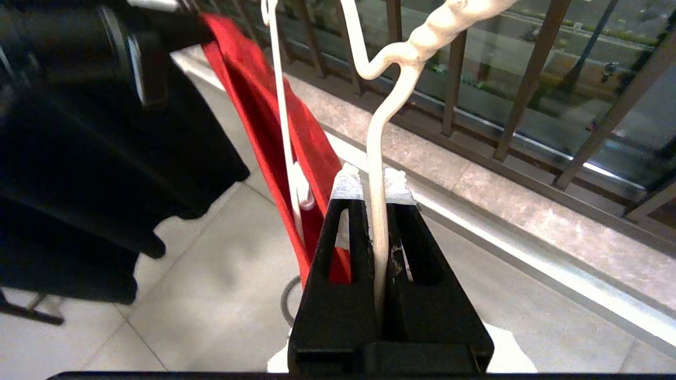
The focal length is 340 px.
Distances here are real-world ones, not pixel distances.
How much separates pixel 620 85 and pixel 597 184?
0.257m

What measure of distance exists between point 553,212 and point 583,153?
186 millimetres

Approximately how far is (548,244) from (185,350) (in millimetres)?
1070

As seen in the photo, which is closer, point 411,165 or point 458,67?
point 458,67

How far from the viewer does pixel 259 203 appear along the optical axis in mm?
1241

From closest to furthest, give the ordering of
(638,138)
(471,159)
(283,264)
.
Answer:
(638,138) < (471,159) < (283,264)

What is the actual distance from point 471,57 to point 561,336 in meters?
0.733

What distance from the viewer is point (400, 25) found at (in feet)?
2.083

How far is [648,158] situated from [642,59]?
0.720 ft

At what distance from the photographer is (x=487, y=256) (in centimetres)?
98.6

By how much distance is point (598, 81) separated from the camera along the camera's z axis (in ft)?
1.697

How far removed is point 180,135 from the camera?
0.531 m

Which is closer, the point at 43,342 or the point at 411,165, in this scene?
the point at 411,165

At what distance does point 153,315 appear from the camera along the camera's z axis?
1152 mm

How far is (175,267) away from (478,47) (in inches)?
45.65

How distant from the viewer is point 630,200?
65.8cm

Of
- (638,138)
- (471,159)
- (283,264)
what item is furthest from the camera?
(283,264)

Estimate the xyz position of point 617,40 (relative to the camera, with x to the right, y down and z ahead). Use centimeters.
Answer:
(37.1, -20.4, 44.9)

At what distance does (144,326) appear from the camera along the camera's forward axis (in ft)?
3.750

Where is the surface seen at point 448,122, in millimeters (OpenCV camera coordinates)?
(243, -158, 762)

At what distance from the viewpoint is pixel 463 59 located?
65.2cm

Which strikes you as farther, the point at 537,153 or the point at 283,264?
the point at 283,264

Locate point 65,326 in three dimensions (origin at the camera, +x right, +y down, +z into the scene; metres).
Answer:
(-0.992, 0.481, 1.220)
